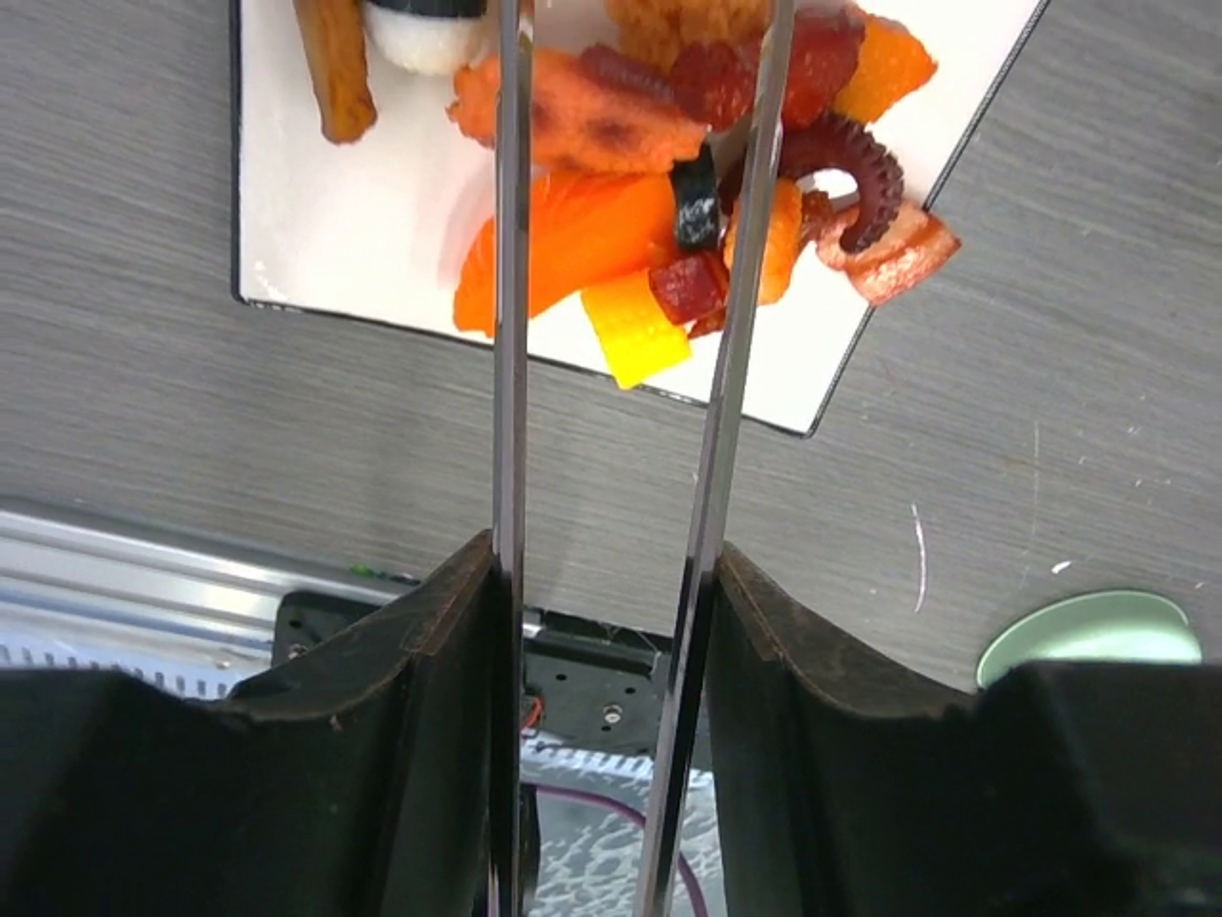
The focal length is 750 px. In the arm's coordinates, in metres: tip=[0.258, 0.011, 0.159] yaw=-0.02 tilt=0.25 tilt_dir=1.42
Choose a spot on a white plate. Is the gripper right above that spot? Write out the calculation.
White plate: at (358, 230)
Where the gripper would land: (594, 310)
Error right in the image ≈ -0.075 m
Error up in the image ≈ 0.019 m
Image right, in the arm's axes = (cos(yaw), sin(yaw)) = (cos(-0.02), sin(-0.02)) = (1.000, -0.020)
Image up, in the arm's axes = (-sin(yaw), cos(yaw)) = (0.020, 1.000)
Move = error right × image right + error up × image up = -0.075 × (1.000, -0.020) + 0.019 × (0.020, 1.000) = (-0.075, 0.021) m
New position = tip + move = (0.258, 0.011) + (-0.075, 0.021) = (0.183, 0.032) m
Distance to move = √((-0.075)² + 0.021²) = 0.078 m
Lined up (within 0.02 m)? 0.078 ≥ 0.02, so no
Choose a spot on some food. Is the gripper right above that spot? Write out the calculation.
Food: at (333, 33)
Where the gripper would land: (594, 310)
Error right in the image ≈ -0.066 m
Error up in the image ≈ 0.078 m
Image right, in the arm's axes = (cos(yaw), sin(yaw)) = (cos(-0.02), sin(-0.02)) = (1.000, -0.020)
Image up, in the arm's axes = (-sin(yaw), cos(yaw)) = (0.020, 1.000)
Move = error right × image right + error up × image up = -0.066 × (1.000, -0.020) + 0.078 × (0.020, 1.000) = (-0.064, 0.079) m
New position = tip + move = (0.258, 0.011) + (-0.064, 0.079) = (0.194, 0.090) m
Distance to move = √((-0.064)² + 0.079²) = 0.102 m
Lined up (within 0.02 m)? 0.102 ≥ 0.02, so no
